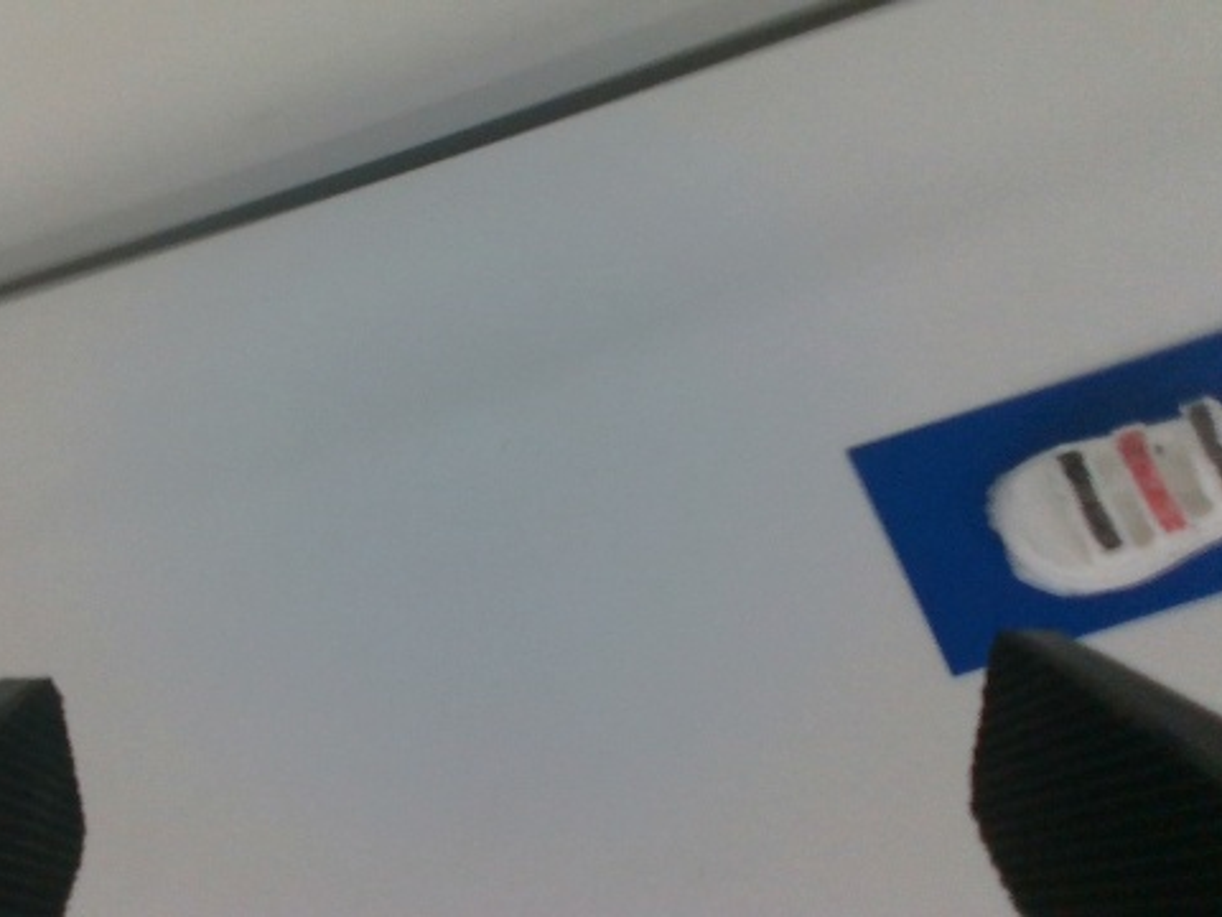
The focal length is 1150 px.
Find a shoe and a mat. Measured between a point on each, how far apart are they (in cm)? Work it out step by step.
Shoe: at (1151, 497), depth ≈ 42.9 cm
Mat: at (933, 520), depth ≈ 46.4 cm
Offset in the image plane ≈ 6.8 cm
Depth offset = 46.4 - 42.9 = 3.5 cm
Straight-line distance = sqrt(offset in the image plane^2 + depth offset^2) = sqrt(6.8^2 + 3.5^2) = 7.6 cm
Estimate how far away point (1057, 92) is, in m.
0.560
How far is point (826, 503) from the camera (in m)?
0.476
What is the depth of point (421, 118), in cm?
62.2
